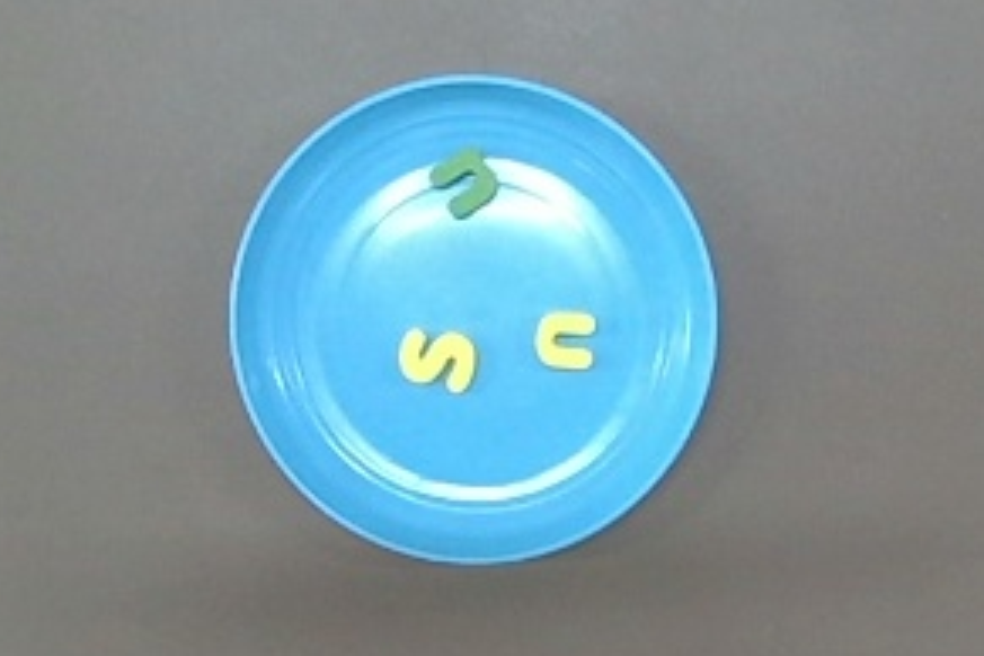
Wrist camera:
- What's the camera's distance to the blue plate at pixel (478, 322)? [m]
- Approx. 0.548 metres.
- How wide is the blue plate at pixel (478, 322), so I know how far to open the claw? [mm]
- Approx. 197 millimetres.
